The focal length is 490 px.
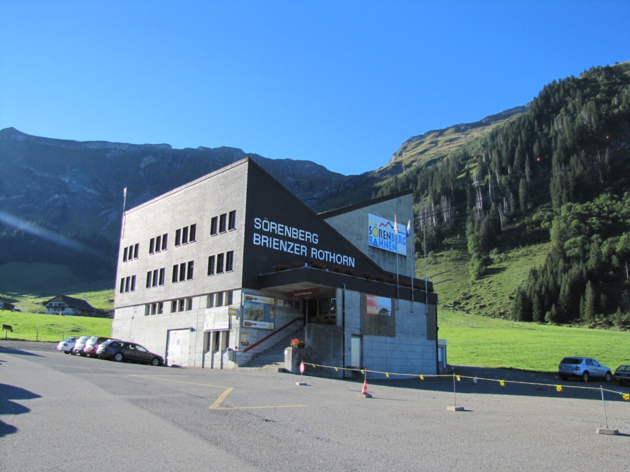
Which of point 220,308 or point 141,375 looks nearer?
point 141,375

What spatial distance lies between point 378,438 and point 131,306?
1564 inches

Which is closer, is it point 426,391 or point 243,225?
point 426,391

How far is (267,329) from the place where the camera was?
3334 cm

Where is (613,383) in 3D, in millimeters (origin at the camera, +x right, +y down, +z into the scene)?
(21526, 10641, 35188)

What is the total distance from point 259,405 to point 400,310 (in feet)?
85.8

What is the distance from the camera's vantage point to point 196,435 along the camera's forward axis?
8586 millimetres

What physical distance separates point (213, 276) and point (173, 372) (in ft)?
34.9

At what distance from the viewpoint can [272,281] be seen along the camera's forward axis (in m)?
33.1

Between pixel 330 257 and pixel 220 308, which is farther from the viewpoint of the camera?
pixel 330 257

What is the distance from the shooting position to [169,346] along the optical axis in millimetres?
38219

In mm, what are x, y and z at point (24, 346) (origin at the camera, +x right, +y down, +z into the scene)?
(-23980, 9129, 40281)

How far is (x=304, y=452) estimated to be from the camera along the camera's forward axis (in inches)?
306

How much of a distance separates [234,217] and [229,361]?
10126 millimetres

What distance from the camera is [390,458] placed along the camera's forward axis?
7.59 metres

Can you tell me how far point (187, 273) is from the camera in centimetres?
3822

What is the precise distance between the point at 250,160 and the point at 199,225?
284 inches

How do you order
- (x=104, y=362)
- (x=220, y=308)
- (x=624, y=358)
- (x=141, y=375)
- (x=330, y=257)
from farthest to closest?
(x=624, y=358) > (x=330, y=257) > (x=220, y=308) > (x=104, y=362) > (x=141, y=375)

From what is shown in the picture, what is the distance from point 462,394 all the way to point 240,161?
877 inches

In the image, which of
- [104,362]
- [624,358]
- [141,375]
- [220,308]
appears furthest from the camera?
[624,358]

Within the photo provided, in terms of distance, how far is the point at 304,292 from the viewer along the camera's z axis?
33.6 m

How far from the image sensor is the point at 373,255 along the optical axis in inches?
1822

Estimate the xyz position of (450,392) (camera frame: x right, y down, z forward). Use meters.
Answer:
(6.18, 7.13, 22.20)
